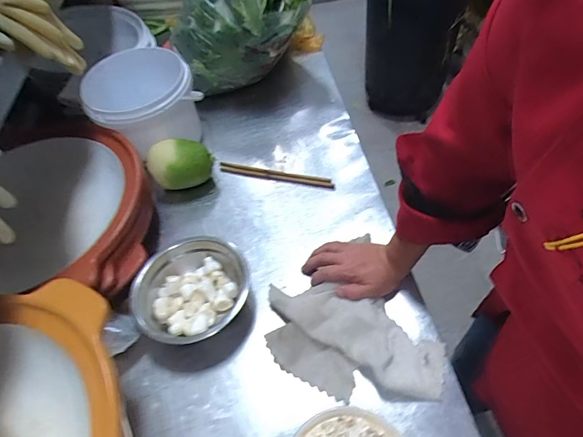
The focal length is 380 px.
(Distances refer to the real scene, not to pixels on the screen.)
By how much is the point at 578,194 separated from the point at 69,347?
46.7cm

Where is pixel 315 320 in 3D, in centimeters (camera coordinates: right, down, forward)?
(3.4, 14.6, 54.2)

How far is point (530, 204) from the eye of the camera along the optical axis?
9.32 inches

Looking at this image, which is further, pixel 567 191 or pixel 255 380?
pixel 255 380

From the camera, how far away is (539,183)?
22.4cm

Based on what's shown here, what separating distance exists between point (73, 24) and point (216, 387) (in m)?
1.150

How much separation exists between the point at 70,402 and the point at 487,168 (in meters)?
0.524

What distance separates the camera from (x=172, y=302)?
0.583 metres

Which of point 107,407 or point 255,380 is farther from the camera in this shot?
point 255,380

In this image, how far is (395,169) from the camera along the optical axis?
1915mm

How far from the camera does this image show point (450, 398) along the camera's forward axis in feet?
1.556

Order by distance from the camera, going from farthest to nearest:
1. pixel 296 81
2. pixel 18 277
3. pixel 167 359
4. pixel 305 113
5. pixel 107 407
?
pixel 296 81, pixel 305 113, pixel 18 277, pixel 167 359, pixel 107 407

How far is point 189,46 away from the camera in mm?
809

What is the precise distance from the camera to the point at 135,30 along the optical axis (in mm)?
1053

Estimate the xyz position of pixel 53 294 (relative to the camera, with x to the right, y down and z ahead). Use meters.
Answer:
(-0.269, 0.086, 0.429)

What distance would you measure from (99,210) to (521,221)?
2.067 feet

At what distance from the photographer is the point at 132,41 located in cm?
111.5

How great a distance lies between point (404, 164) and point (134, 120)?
0.473 meters

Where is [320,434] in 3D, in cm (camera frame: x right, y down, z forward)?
(3.2, 23.8, 41.8)

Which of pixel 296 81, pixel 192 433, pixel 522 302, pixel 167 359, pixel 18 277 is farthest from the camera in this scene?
pixel 296 81

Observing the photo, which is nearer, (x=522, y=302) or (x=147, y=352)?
(x=522, y=302)

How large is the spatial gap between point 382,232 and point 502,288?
0.929 ft

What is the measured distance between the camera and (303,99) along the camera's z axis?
2.999ft
